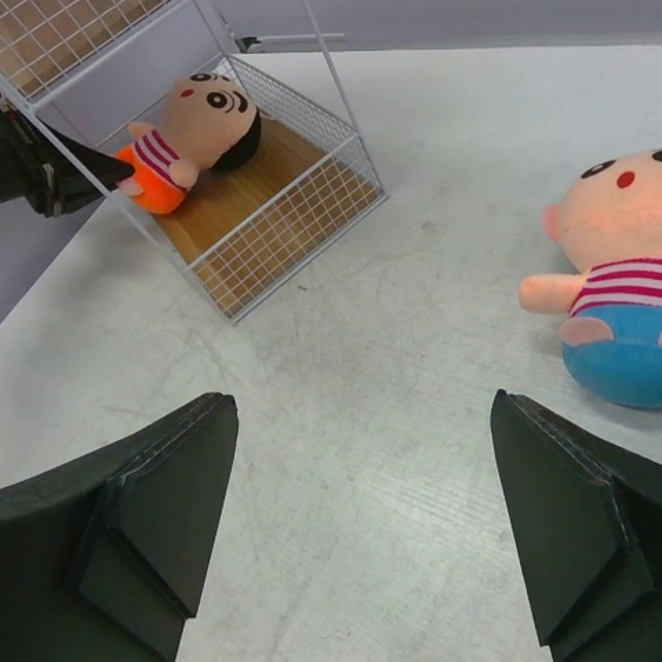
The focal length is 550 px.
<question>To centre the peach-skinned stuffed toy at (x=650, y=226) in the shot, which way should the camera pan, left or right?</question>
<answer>right</answer>
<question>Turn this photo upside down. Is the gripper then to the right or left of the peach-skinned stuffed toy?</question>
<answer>right</answer>
